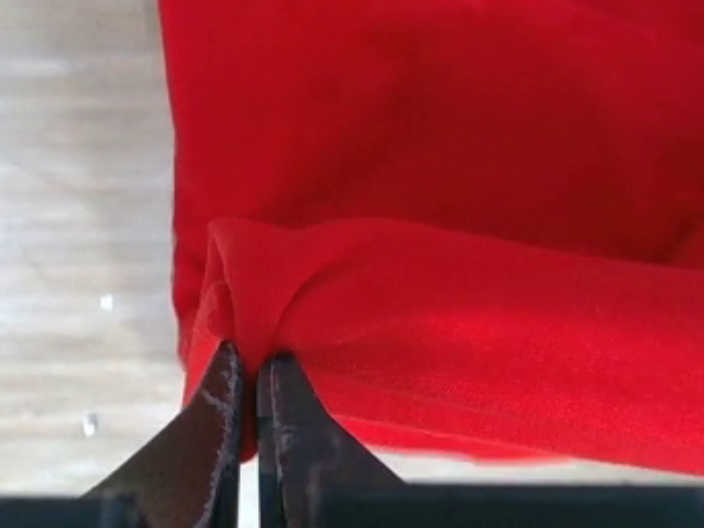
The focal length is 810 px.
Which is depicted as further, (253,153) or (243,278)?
(253,153)

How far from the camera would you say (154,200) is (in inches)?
10.63

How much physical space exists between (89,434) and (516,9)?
0.709 feet

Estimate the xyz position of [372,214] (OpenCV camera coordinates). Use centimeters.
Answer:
(0.6, -1.7, 27.3)

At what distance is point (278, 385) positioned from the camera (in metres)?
0.119

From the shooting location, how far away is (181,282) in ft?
0.915

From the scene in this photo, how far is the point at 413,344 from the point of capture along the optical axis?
0.158 m

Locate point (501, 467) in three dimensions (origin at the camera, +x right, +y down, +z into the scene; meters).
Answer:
(0.061, 0.084, 0.340)

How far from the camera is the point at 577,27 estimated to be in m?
0.262

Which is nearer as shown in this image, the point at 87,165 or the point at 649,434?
the point at 649,434

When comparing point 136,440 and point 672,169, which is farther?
point 136,440

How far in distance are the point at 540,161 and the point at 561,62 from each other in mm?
33

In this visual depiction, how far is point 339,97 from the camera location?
25.8cm

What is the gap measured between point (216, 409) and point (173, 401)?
8.15 inches

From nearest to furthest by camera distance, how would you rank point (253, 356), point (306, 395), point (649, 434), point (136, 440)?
point (306, 395) → point (253, 356) → point (649, 434) → point (136, 440)

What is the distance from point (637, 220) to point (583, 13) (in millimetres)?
75

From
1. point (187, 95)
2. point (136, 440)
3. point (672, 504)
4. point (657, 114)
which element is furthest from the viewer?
point (136, 440)

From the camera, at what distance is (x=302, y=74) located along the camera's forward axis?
252 mm

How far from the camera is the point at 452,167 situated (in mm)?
273

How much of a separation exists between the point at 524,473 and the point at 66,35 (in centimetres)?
24.5

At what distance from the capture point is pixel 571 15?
0.260 m

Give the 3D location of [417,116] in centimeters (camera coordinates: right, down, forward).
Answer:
(2.1, -4.8, 26.5)

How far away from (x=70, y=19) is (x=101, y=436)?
6.17 inches
